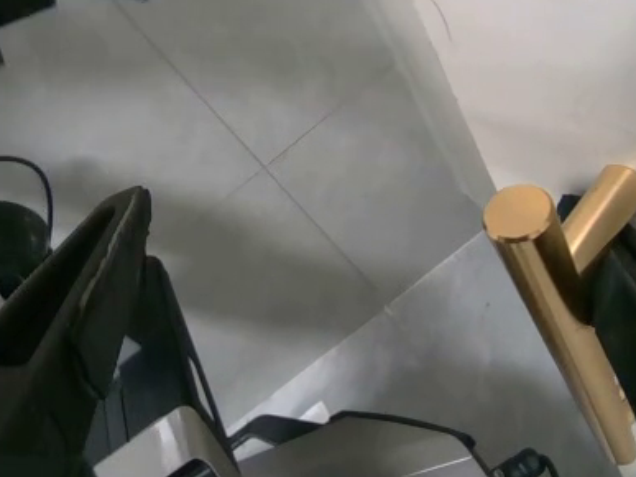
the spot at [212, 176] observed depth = 0.64 m
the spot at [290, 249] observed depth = 0.76 m
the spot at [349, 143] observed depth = 0.65 m
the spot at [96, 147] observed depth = 0.57 m
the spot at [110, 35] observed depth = 0.50 m
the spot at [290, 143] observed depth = 0.63 m
